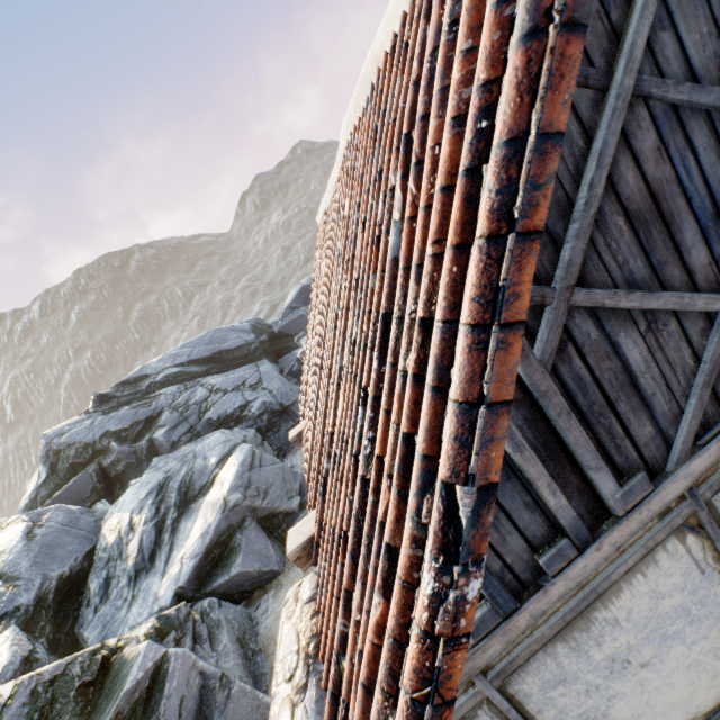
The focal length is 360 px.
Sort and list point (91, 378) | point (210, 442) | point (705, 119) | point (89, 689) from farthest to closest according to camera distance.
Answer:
point (91, 378) > point (210, 442) > point (89, 689) > point (705, 119)

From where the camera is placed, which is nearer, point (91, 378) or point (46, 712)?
point (46, 712)

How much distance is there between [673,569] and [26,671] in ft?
34.5

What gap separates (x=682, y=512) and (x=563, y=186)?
87.5 inches

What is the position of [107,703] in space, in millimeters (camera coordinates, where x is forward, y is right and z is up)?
(4500, -3157, -4296)

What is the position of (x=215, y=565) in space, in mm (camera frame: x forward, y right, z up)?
(8789, -3529, -5013)

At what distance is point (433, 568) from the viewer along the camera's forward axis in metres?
0.99

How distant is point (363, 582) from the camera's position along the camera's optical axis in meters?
1.80

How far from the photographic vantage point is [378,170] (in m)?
2.23

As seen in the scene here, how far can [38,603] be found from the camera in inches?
339

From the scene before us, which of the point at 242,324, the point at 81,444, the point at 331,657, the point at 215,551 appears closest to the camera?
the point at 331,657

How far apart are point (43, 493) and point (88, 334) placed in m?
77.8

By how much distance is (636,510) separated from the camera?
1858 mm

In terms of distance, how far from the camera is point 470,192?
1036 millimetres

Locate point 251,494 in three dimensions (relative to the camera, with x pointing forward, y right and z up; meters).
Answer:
(9.82, -2.96, -3.67)

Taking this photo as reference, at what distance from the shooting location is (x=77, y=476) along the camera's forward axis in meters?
15.7

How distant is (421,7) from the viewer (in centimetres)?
178

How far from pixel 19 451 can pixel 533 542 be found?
93.3 meters

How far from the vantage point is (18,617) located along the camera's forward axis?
811 cm

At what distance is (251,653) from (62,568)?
634cm

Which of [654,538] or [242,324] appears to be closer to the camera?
[654,538]

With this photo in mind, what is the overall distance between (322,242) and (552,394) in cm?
558
